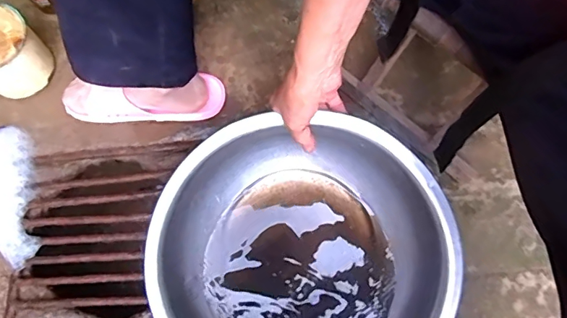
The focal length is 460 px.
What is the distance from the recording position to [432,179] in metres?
0.54

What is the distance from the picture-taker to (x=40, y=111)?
72.2cm

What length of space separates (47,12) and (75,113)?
199mm

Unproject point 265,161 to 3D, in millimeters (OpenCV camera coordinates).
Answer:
(-25, 3, 628)

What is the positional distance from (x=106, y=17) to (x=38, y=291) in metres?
0.41

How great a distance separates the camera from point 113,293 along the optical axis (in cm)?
65.4

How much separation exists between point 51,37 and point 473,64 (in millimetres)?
657

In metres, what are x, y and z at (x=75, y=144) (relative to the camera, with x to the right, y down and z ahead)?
(-0.324, -0.022, 0.707)

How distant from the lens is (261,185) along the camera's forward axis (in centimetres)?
63.7

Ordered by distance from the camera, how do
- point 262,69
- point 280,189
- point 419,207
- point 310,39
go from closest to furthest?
point 310,39
point 419,207
point 280,189
point 262,69

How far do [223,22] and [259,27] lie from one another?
63 mm

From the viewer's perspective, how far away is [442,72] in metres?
0.75

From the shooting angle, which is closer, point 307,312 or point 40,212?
point 307,312

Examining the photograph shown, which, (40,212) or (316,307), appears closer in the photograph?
(316,307)

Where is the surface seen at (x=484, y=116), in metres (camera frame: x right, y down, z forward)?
(0.184, -0.039, 0.432)

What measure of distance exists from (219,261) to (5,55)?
1.668ft

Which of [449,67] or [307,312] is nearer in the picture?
[307,312]

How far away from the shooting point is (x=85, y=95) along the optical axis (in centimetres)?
68.6

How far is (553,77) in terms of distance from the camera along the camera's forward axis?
37.3 centimetres

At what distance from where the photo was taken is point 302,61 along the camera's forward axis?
0.46 meters

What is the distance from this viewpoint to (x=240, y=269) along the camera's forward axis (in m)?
0.63

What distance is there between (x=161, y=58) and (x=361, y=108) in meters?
0.31

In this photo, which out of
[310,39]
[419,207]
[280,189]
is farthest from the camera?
[280,189]
